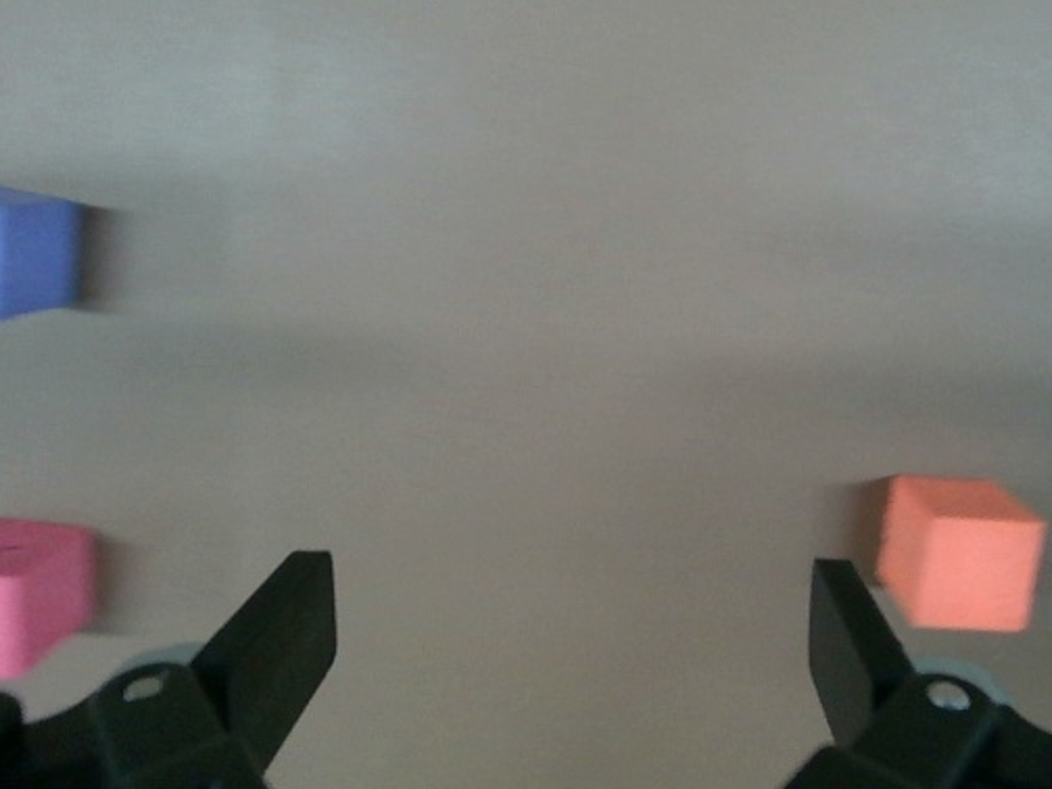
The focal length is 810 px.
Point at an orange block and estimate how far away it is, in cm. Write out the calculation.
Position in the image: (963, 543)
Edges: (881, 548), (1037, 560)
Apparent size = √((1037 − 881)² + (560 − 548)²) = 156 px
Actual size ≈ 8.3 cm
Distance from the camera = focal length × actual size / apparent size = 810 × 8.3 / 156 = 43.1 cm
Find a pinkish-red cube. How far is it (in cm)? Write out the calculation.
Position in the image: (21, 575)
Edges: (22, 520), (22, 673)
Apparent size = 673 − 520 = 153 px
Actual size ≈ 8.5 cm
Distance from the camera = focal length × actual size / apparent size = 810 × 8.5 / 153 = 45.0 cm
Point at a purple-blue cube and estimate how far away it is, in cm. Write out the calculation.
Position in the image: (13, 236)
Edges: (15, 190), (15, 314)
Apparent size = 314 − 190 = 124 px
Actual size ≈ 6.4 cm
Distance from the camera = focal length × actual size / apparent size = 810 × 6.4 / 124 = 41.8 cm
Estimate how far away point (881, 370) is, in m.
0.465
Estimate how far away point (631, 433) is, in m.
0.470
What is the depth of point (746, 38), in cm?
43.4
